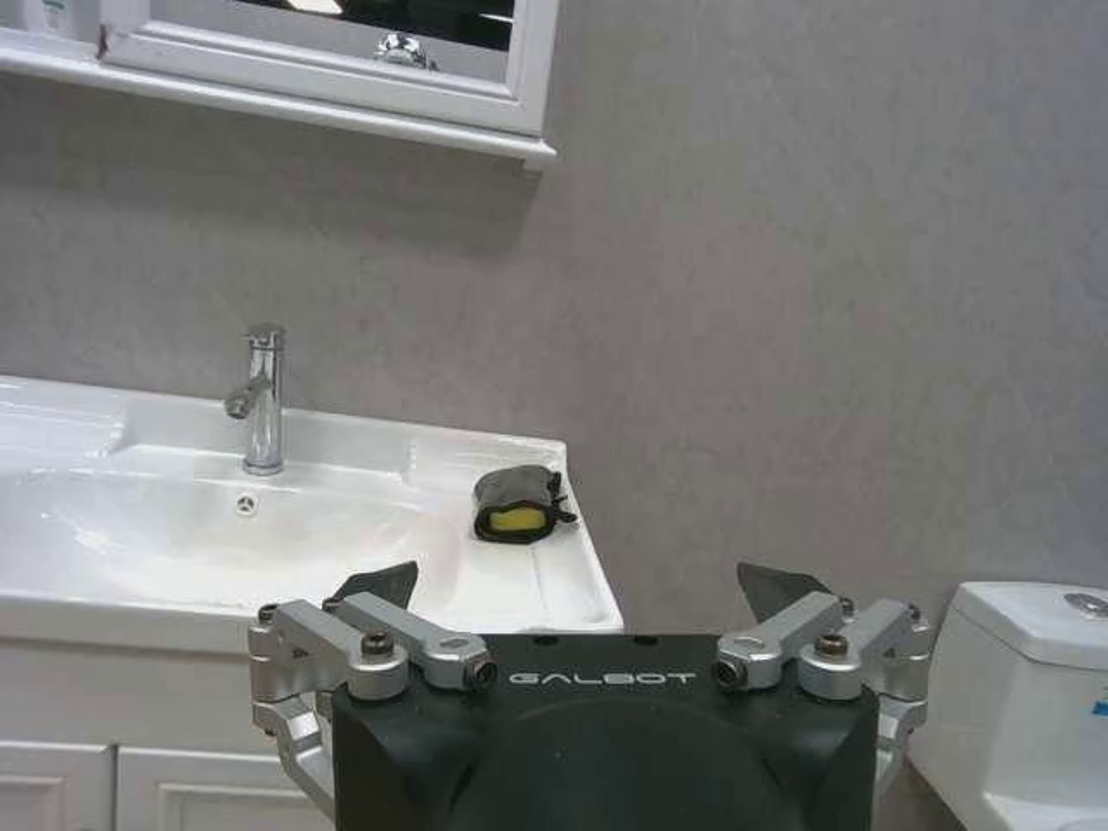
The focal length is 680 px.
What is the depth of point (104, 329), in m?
0.743
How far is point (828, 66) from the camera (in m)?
0.711
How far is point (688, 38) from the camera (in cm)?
69.3
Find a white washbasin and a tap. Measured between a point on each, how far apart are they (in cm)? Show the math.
White washbasin: pixel (141, 541), depth ≈ 68.3 cm
Tap: pixel (255, 402), depth ≈ 71.8 cm
Offset across the image ≈ 17.6 cm
Depth offset = 71.8 − 68.3 = 3.5 cm
Total distance = √(offset across the image² + depth offset²) = √(17.6² + 3.5²) = 17.9 cm
